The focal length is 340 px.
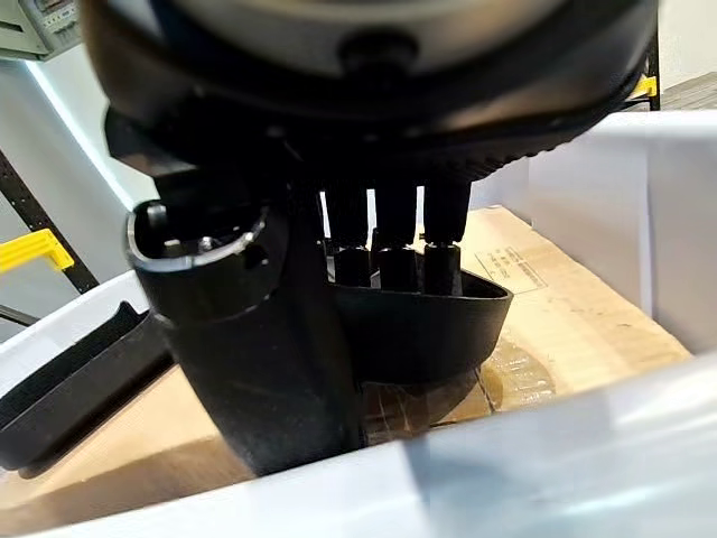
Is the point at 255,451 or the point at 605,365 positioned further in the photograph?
the point at 605,365

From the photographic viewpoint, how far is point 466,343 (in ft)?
0.332

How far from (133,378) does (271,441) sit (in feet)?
0.713

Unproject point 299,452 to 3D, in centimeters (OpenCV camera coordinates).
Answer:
(-1.5, 4.3, 8.4)

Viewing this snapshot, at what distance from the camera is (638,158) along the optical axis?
0.513ft

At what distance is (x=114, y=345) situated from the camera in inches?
9.69

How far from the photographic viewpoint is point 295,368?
0.236ft

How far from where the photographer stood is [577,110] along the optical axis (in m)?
0.055

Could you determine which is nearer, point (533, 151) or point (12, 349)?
point (533, 151)

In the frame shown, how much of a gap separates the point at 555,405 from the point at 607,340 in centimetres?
12.0

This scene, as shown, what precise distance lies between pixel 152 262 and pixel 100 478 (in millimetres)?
198

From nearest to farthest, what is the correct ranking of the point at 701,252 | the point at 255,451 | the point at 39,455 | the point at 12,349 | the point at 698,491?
the point at 698,491 < the point at 255,451 < the point at 701,252 < the point at 39,455 < the point at 12,349

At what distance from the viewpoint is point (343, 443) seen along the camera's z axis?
85mm

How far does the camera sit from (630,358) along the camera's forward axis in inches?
5.82

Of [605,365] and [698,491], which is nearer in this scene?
[698,491]

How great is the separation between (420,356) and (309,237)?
0.165 ft

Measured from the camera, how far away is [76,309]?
39.2cm

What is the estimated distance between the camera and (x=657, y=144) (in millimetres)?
144

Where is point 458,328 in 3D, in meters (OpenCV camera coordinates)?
(0.029, 0.014, 0.097)

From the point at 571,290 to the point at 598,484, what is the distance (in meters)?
0.170

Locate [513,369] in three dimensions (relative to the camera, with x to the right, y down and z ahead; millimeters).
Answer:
(75, 42, 163)

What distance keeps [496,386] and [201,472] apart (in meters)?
0.145

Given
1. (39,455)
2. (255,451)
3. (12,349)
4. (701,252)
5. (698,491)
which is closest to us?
(698,491)
